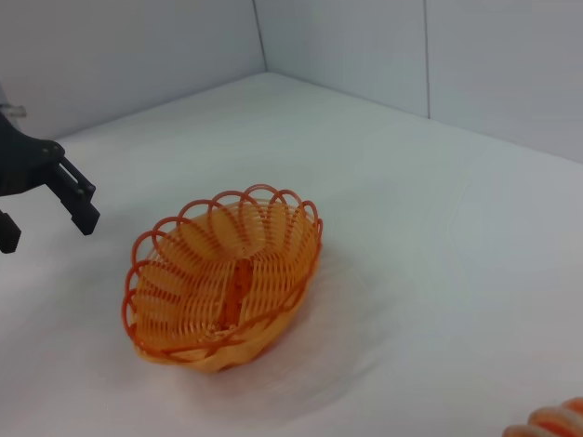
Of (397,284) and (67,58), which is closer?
(397,284)

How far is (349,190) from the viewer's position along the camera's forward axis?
1.763 ft

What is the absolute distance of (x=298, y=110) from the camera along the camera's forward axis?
0.766 meters

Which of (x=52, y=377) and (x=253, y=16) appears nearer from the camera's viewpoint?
(x=52, y=377)

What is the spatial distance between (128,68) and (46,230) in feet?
1.171

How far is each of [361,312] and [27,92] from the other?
62.3 cm

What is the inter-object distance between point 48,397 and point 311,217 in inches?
8.95

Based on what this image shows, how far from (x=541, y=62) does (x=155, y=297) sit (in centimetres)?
37.9

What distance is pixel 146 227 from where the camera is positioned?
544 millimetres

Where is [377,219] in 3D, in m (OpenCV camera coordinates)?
(0.073, 0.001, 0.480)

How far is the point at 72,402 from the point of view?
35.6 cm

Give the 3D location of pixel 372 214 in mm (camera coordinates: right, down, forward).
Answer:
(71, -4, 490)

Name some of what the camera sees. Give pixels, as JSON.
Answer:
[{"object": "basket", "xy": [274, 309]}]

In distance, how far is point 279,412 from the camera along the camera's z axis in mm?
319

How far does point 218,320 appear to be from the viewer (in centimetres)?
36.4

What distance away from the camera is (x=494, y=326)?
1.138 feet

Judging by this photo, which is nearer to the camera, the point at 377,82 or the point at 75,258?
the point at 75,258

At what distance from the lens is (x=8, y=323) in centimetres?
44.3
